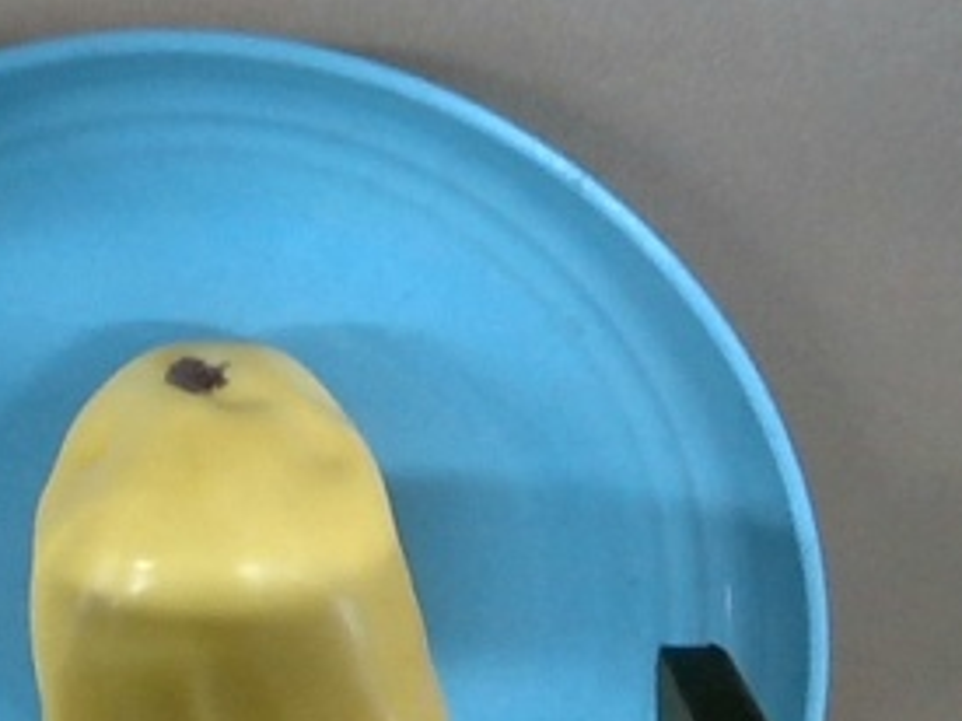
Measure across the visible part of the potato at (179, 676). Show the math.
Actual size ≈ 5.0 cm
Opposite edges: (44, 710), (421, 616)
Size in pixels = √((421 − 44)² + (710 − 616)²) = 389 px
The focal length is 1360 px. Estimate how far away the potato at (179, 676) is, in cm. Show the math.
Depth = focal length × actual size ÷ size in pixels = 1360 × 5.0 ÷ 389 = 17.5 cm
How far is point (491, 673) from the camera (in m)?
0.223
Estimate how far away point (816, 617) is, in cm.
19.8
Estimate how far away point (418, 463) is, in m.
0.218
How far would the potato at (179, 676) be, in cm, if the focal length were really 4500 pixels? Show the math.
Depth = focal length × actual size ÷ size in pixels = 4500 × 5.0 ÷ 389 = 57.8 cm
